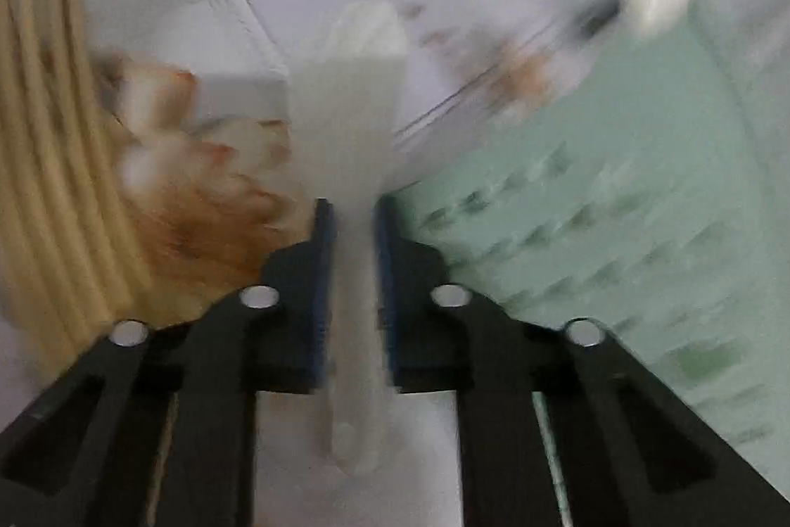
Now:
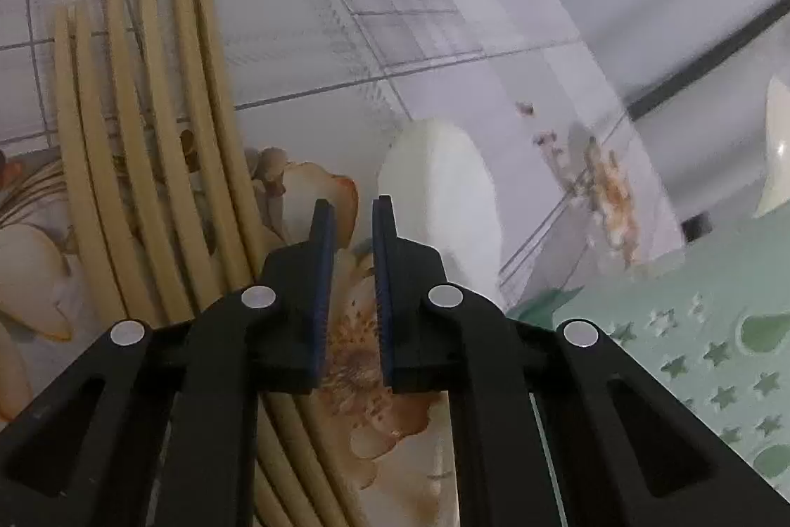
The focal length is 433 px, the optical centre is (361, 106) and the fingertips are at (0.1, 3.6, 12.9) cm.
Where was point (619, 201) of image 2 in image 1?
[538, 95]
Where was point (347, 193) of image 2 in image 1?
[187, 87]
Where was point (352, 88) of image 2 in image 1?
[199, 2]
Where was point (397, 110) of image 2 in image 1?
[248, 15]
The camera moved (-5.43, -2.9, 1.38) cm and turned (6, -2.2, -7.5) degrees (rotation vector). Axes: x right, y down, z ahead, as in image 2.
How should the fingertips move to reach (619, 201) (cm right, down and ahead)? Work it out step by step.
In image 1: (538, 95)
Lens distortion: too large to triangulate
Estimated depth ≈ 28.8 cm
Right of the camera ≈ 20.1 cm
Down from the camera ≈ 7.4 cm
From the fingertips = (right, down, depth) - fingertips = (20.1, 7.4, 28.8) - (0.1, 3.6, 12.9) = (20.0, 3.8, 15.9) cm
Would the fingertips close on that exact spot? no
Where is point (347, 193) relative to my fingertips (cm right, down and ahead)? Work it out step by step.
In image 1: (187, 87)
Lens distortion: too large to triangulate
Estimated depth ≈ 14.0 cm
Right of the camera = (x - centre x) * depth / focal length = (347 - 361) * 14.0 / 433 = -0.5 cm
Down from the camera = (y - centre y) * depth / focal length = (193 - 106) * 14.0 / 433 = 2.8 cm
From the fingertips = (right, down, depth) - fingertips = (-0.5, 2.8, 14.0) - (0.1, 3.6, 12.9) = (-0.6, -0.8, 1.1) cm
Would the fingertips close on that exact spot? maybe
